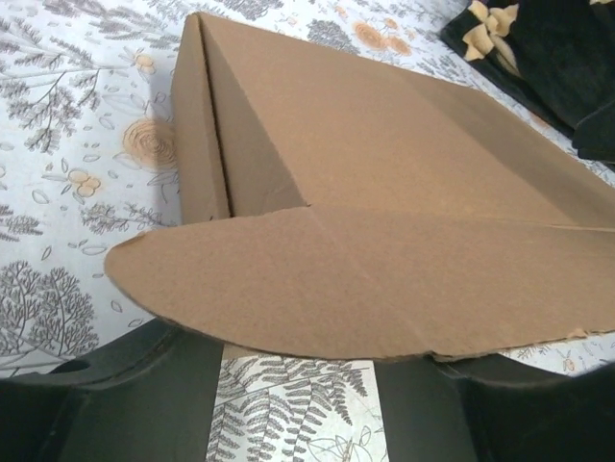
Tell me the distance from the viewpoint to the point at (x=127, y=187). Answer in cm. 23.2
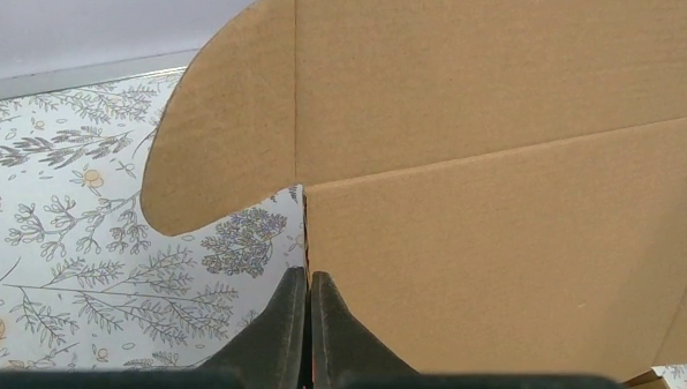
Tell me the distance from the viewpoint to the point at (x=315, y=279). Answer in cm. 13.4
